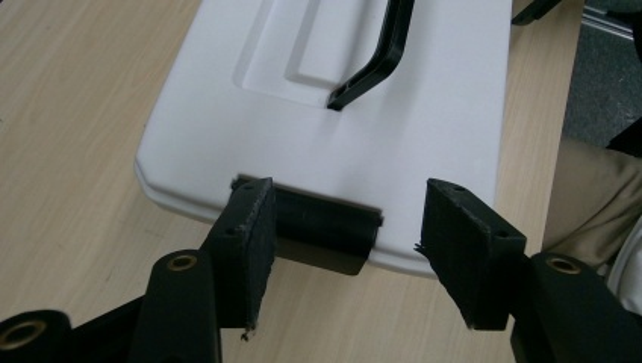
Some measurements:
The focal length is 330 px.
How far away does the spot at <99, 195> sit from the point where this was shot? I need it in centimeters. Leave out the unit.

29.6

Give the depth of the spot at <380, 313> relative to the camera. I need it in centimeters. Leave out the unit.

27.5

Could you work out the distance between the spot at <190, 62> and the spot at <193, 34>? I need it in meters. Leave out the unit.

0.019

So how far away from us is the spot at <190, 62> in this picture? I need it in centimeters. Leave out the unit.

17.1

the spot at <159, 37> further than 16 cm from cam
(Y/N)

Y

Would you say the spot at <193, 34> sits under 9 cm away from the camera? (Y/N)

N

